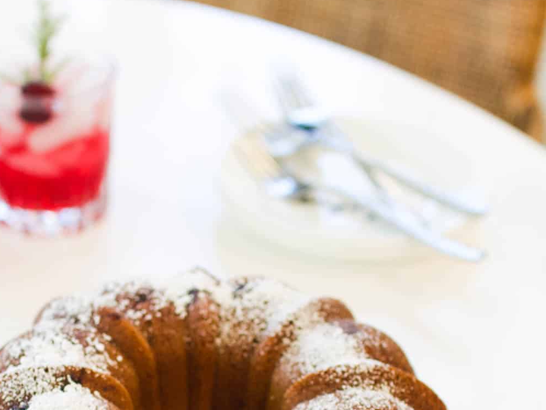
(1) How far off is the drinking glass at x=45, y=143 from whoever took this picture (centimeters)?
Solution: 96.9 centimeters
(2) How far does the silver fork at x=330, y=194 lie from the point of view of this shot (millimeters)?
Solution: 1051 millimeters
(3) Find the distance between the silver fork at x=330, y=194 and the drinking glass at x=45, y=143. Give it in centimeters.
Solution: 20.1 centimeters
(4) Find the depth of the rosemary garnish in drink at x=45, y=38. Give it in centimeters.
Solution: 96.5 centimeters
